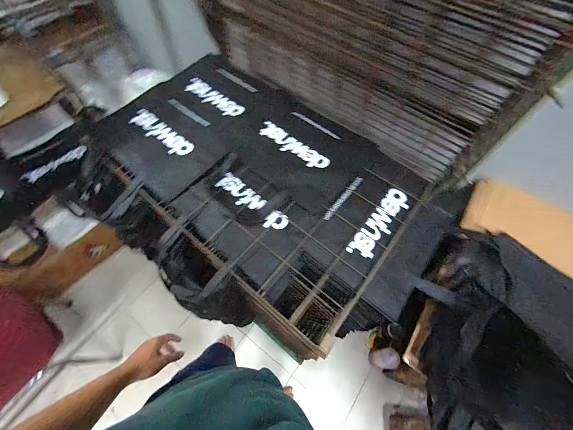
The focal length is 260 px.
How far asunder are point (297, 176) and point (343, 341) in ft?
3.365

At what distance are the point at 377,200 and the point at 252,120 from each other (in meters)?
0.546

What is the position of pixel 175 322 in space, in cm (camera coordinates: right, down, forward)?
(-67.9, 65.7, 158.7)

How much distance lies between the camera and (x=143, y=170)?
0.887 m

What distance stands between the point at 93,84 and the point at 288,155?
1779 mm

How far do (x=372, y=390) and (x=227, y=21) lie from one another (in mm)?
1821

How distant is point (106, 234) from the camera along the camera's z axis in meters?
1.712

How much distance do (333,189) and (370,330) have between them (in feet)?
3.221

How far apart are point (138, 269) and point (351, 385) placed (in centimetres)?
142.1

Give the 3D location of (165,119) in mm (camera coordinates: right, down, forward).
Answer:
(-457, -361, 974)

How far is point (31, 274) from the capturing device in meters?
1.547

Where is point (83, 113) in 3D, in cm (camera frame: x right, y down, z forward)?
(-118.0, -58.8, 150.4)

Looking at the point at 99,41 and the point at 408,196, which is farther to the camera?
the point at 99,41

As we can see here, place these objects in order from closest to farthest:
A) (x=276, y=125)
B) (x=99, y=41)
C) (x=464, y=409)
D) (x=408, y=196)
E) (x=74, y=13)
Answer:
(x=464, y=409) < (x=408, y=196) < (x=276, y=125) < (x=74, y=13) < (x=99, y=41)

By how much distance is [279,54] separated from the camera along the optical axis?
101.0 centimetres

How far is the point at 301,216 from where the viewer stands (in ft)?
2.585

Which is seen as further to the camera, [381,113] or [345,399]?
[345,399]

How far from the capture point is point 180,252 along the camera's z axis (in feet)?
2.566

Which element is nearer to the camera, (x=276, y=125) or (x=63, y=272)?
(x=276, y=125)

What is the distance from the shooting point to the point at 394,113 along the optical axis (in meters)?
0.853

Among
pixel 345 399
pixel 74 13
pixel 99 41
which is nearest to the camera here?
pixel 345 399

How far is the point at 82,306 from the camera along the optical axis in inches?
62.26

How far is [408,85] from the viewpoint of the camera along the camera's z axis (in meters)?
0.797
